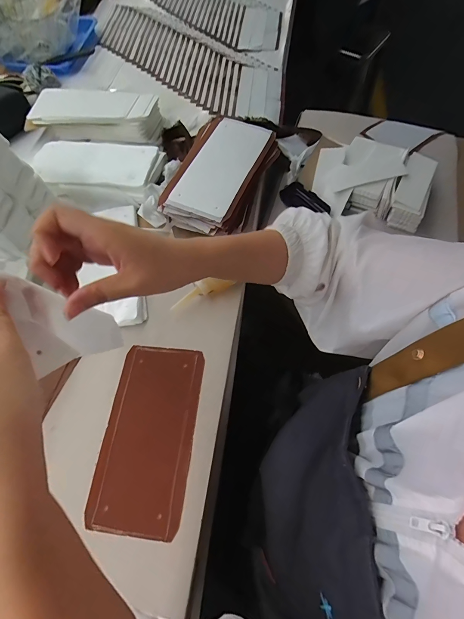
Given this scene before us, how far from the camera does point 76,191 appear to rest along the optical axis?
597 millimetres

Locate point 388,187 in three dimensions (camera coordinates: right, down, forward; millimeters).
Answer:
(304, -237, 587)

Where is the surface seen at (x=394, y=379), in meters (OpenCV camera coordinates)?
(0.146, 0.063, 0.271)

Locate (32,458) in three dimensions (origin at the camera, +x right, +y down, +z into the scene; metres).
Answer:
(-0.118, 0.088, 0.179)

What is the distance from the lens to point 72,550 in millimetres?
194

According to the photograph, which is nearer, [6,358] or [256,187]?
[6,358]

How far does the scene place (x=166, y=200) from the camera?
1.795 ft

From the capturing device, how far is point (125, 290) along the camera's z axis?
0.248m

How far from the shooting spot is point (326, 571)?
246 millimetres

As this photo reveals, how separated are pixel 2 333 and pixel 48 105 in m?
0.733

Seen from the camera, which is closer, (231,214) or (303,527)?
(303,527)

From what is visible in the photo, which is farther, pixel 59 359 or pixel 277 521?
pixel 277 521

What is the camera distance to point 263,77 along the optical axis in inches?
30.27

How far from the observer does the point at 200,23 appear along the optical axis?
3.004ft

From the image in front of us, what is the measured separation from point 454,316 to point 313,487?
196mm

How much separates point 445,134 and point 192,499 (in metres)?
0.985

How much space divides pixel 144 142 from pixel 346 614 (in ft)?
2.614

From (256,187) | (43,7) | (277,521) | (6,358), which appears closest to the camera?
(6,358)

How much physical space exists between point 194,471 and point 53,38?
1.073 meters

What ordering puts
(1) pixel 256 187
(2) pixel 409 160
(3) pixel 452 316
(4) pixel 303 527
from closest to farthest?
(3) pixel 452 316 < (4) pixel 303 527 < (1) pixel 256 187 < (2) pixel 409 160

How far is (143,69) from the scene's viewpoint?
0.829m

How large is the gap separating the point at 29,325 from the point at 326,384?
0.300 metres

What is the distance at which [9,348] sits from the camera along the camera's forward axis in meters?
0.191
